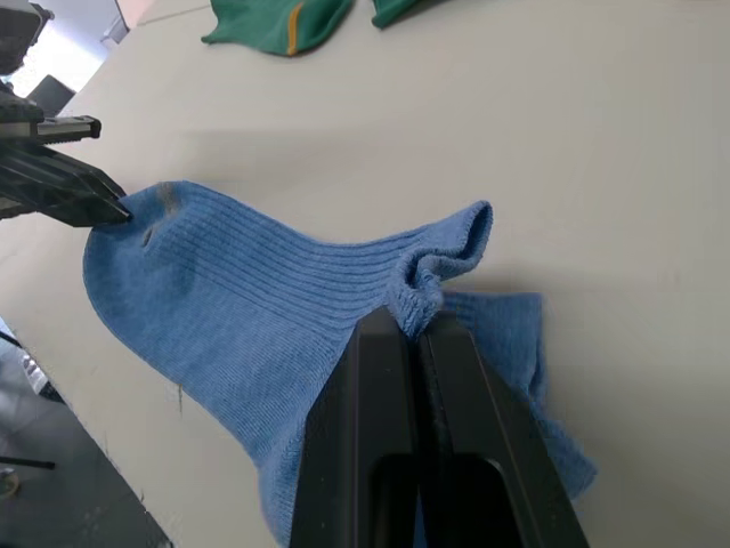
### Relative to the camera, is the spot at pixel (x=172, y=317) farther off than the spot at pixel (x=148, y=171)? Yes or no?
No.

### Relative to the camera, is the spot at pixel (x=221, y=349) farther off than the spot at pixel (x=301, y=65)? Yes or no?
No.

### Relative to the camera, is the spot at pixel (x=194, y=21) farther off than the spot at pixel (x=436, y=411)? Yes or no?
Yes.

